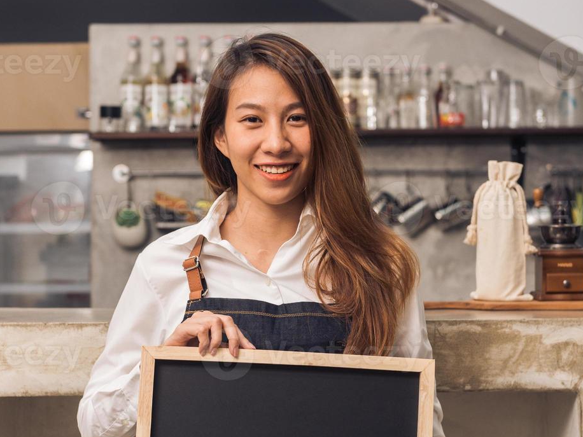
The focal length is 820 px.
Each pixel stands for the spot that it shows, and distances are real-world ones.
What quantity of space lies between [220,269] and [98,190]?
8.80ft

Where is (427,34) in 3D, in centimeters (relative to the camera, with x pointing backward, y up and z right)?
(-390, 86, 64)

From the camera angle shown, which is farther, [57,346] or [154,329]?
[57,346]

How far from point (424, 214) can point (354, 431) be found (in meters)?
2.69

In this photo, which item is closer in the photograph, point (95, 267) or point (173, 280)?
point (173, 280)

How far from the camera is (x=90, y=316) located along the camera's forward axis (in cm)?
175

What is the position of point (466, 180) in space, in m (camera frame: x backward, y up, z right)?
(-3.91, 0.18, 0.83)

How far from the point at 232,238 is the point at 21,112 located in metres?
2.88

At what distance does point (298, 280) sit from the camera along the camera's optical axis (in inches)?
52.3

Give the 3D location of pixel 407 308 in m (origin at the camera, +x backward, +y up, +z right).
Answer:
(-1.34, -0.15, 0.19)

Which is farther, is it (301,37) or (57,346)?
(301,37)

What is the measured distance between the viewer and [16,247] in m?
4.15

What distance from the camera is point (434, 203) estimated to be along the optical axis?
12.7 feet

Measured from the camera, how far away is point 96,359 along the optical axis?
162cm

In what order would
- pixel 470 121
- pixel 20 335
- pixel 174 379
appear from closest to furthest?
1. pixel 174 379
2. pixel 20 335
3. pixel 470 121

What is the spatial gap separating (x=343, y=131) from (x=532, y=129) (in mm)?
2647

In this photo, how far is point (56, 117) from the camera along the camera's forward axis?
395cm

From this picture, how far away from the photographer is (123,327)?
131 cm

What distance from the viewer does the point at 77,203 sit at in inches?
163

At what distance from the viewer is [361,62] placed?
3878 millimetres

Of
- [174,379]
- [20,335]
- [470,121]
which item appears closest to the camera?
[174,379]

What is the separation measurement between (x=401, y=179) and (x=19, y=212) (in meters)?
1.91

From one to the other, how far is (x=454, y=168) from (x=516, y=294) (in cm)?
210
